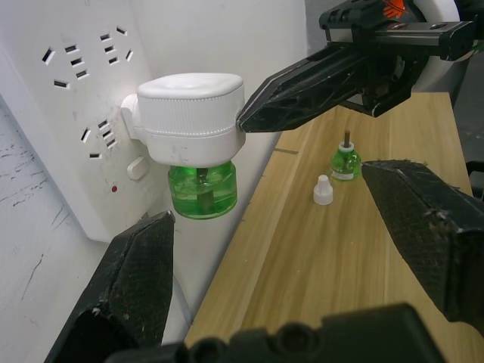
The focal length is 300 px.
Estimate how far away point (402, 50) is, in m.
0.138
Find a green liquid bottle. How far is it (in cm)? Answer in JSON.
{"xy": [202, 190], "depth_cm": 16.9}
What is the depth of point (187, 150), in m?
0.156
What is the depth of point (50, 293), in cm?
18.7
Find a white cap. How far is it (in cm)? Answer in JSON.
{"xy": [323, 191], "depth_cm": 41.9}
